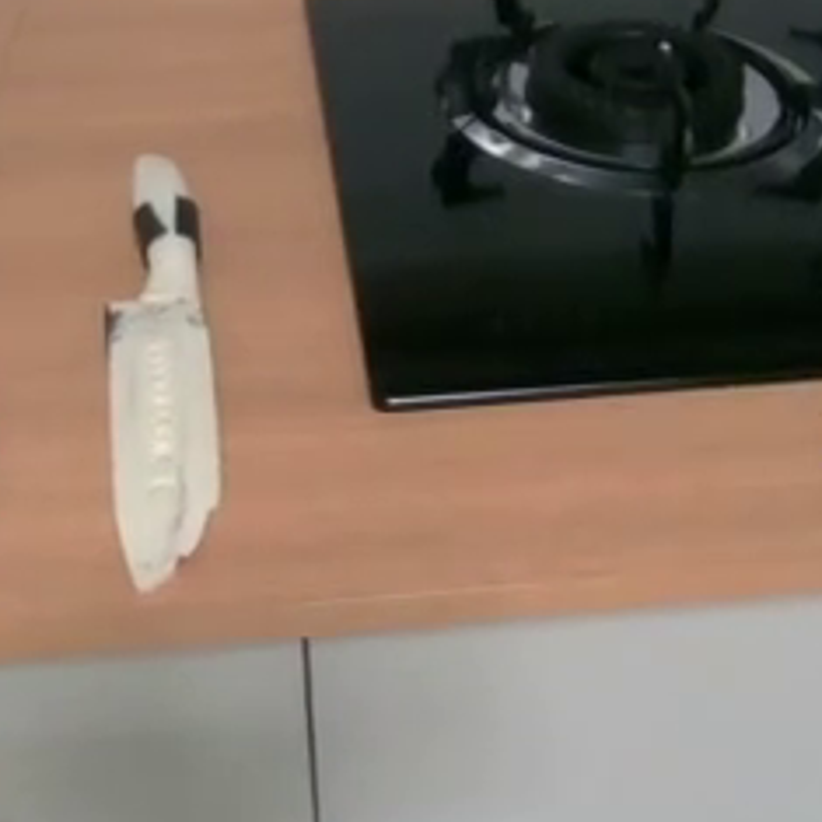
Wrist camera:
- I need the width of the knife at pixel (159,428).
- Somewhere near 38 millimeters.
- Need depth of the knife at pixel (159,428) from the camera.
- Close to 415 millimeters.
